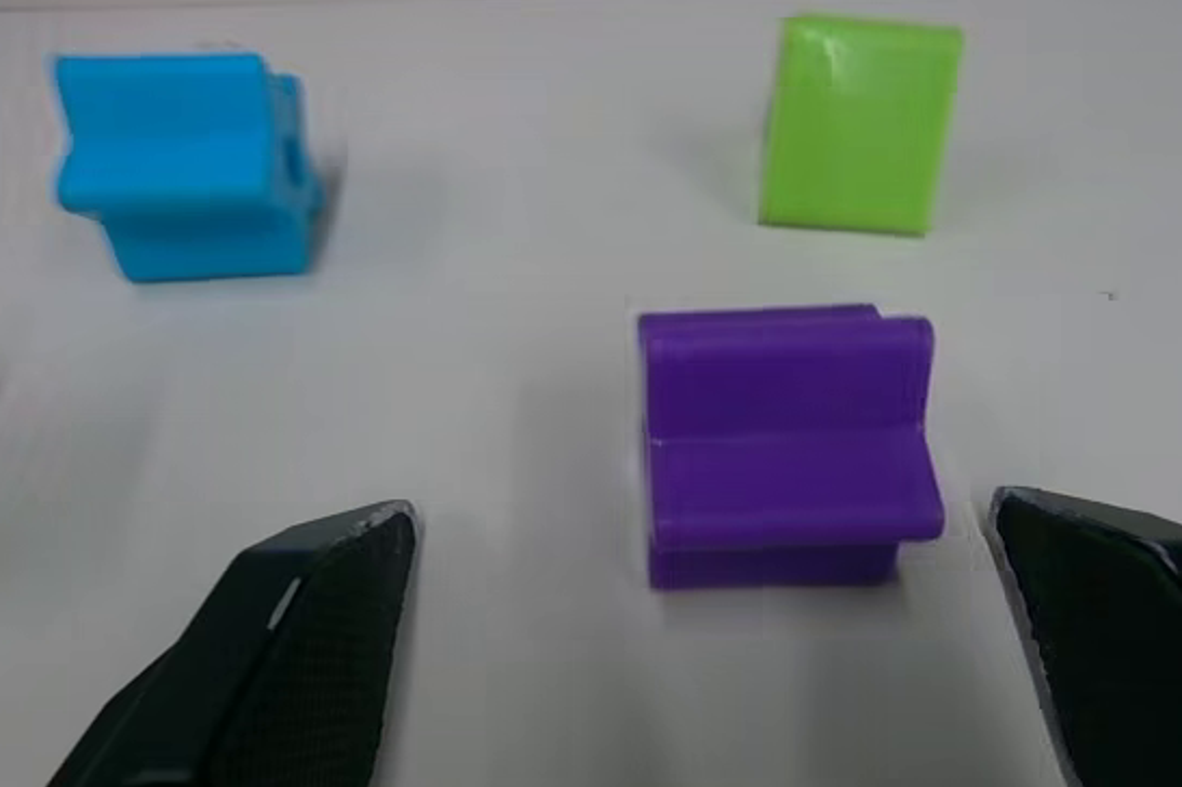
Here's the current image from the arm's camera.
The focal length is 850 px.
Check whether the width of the purple block at (785, 444) is under 7cm. Format: JSON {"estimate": true}
How wide is the lime green block at (867, 87), so I know how far to open the claw? I need it in cm. Format: JSON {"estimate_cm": 2.7}
